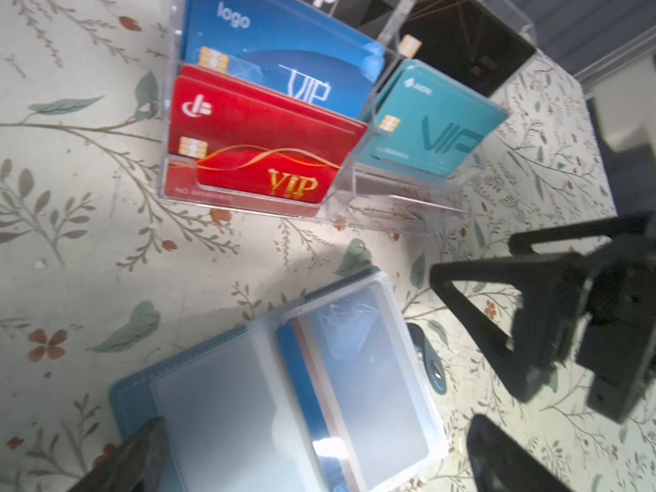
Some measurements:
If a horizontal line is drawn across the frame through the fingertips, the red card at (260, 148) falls above it.
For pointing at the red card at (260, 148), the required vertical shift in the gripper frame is up.
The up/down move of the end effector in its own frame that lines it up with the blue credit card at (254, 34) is 10.9 cm up.
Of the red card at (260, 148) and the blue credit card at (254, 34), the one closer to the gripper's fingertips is the red card.
